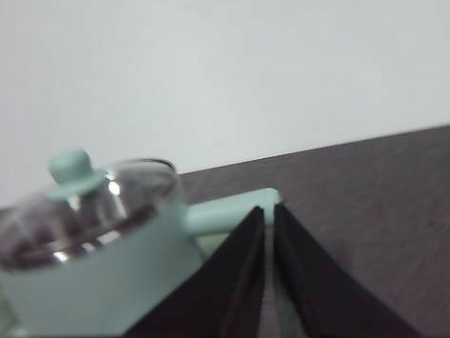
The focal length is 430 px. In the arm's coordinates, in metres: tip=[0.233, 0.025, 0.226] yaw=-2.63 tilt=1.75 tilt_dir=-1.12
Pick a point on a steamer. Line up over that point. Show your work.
Steamer: pixel (97, 272)
Going straight down, the gripper lands: below the picture
Gap right in the picture ~ -0.147 m
Gap up in the picture ~ 0.165 m
Picture right, in the arm's axes = (cos(yaw), sin(yaw)) = (cos(-2.63), sin(-2.63)) = (-0.872, -0.490)
Picture up, in the arm's axes = (-sin(yaw), cos(yaw)) = (0.490, -0.872)
Move = gap right * picture right + gap up * picture up = -0.147 * (-0.872, -0.490) + 0.165 * (0.490, -0.872) = (0.209, -0.072) m
Goal = tip + move = (0.233, 0.025) + (0.209, -0.072) = (0.442, -0.047) m
Length of the move = sqrt(0.209**2 + (-0.072)**2) = 0.221 m
Lined up before moving (within 0.02 m)? 0.221 >= 0.02, so no
